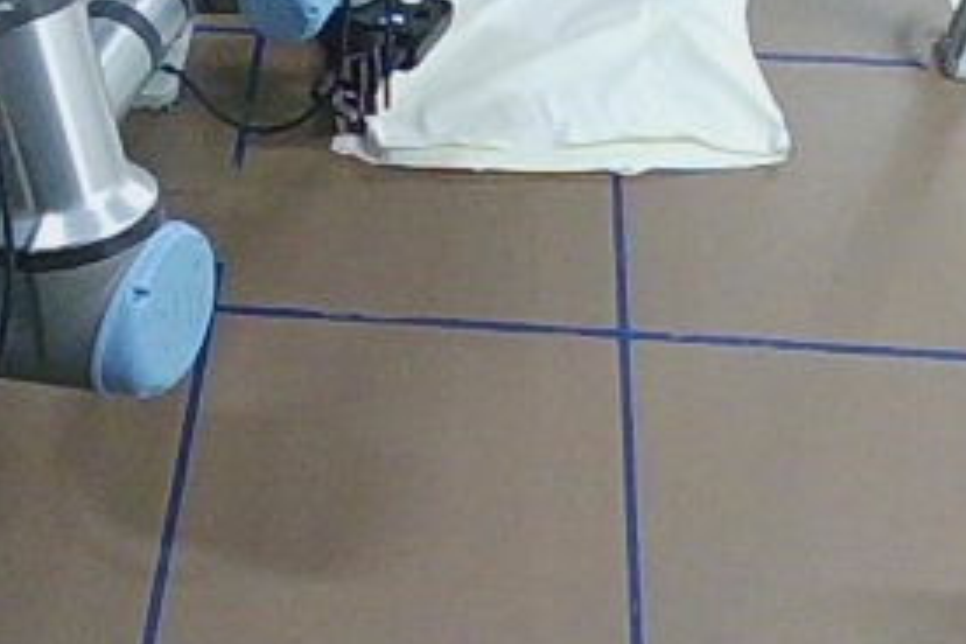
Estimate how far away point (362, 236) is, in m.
1.304
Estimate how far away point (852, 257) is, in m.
1.291
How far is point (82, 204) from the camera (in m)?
0.784
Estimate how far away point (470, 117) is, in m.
1.393
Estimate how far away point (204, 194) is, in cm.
133.9
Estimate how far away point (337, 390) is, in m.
1.194
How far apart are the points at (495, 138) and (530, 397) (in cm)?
32.6
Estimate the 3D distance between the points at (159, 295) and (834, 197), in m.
0.820
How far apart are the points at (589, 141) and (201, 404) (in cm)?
50.4
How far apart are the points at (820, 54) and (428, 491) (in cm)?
72.3
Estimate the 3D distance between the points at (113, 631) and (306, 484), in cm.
20.7
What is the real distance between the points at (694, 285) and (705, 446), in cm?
18.7
